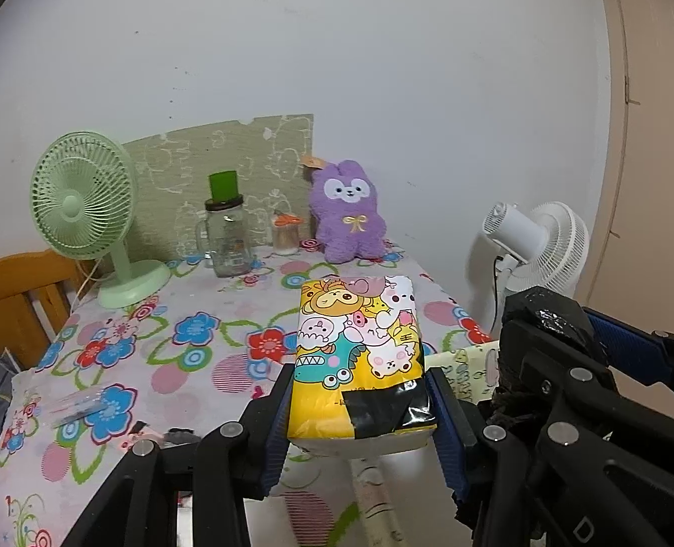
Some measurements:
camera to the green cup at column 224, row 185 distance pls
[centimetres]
49.3 cm.

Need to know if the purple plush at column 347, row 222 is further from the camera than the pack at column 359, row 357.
Yep.

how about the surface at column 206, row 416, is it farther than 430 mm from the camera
Nope.

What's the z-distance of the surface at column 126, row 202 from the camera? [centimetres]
39.7 cm.

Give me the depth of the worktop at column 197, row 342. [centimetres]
38.5 cm.

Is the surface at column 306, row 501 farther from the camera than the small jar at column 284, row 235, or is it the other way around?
The small jar at column 284, row 235.

